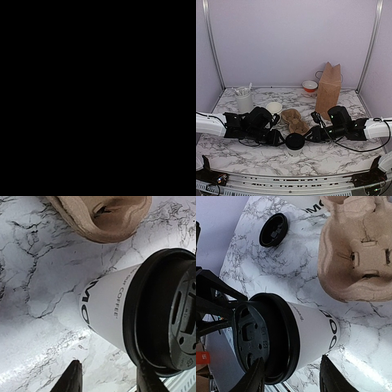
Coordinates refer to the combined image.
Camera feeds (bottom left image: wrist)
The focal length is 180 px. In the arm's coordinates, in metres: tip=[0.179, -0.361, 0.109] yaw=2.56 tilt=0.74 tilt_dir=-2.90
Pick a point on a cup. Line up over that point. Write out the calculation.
Cup: pixel (118, 303)
Going straight down, the gripper lands at: (58, 331)
Offset right in the picture ≈ 0.014 m
Offset up in the picture ≈ 0.035 m
Picture right, in the arm's axes = (cos(yaw), sin(yaw)) = (cos(2.56), sin(2.56)) = (-0.836, 0.549)
Picture up, in the arm's axes = (-sin(yaw), cos(yaw)) = (-0.549, -0.836)
Move = offset right × picture right + offset up × picture up = 0.014 × (-0.836, 0.549) + 0.035 × (-0.549, -0.836) = (-0.031, -0.022) m
New position = tip + move = (0.179, -0.361) + (-0.031, -0.022) = (0.148, -0.383) m
Distance to move = √((-0.031)² + (-0.022)²) = 0.038 m
Lined up before the move (within 0.02 m)? 0.038 ≥ 0.02, so no
